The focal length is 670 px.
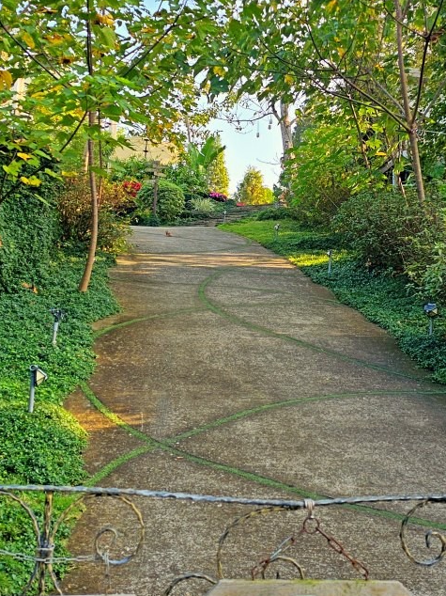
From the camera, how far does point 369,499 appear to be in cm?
158

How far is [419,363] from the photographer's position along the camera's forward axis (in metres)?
6.48

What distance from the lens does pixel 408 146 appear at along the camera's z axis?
10.1m

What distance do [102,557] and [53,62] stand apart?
5.74m

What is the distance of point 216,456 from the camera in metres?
4.40

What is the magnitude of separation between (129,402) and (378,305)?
169 inches

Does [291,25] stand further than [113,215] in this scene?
No

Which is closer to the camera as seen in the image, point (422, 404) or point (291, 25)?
point (422, 404)

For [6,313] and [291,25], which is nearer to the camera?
[6,313]

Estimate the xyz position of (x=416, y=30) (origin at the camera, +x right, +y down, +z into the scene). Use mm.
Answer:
(2583, -3571, 8567)

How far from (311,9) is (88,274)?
407 centimetres

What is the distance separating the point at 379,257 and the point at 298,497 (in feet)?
21.4

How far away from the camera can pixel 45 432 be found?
4235 millimetres

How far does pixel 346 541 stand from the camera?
135 inches

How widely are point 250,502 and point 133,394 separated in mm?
3834

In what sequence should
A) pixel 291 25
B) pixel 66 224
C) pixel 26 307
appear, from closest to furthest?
pixel 26 307
pixel 291 25
pixel 66 224

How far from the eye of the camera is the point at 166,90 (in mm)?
6758

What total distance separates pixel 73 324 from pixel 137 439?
2335 millimetres

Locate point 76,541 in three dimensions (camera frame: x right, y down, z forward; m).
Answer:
(-0.71, 1.17, 3.43)

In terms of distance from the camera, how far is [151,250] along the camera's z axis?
13.0m

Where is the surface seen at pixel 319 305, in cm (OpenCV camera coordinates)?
(129, 8, 890)

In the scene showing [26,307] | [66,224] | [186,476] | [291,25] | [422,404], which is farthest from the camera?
[66,224]

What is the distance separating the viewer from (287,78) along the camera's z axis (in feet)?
26.7
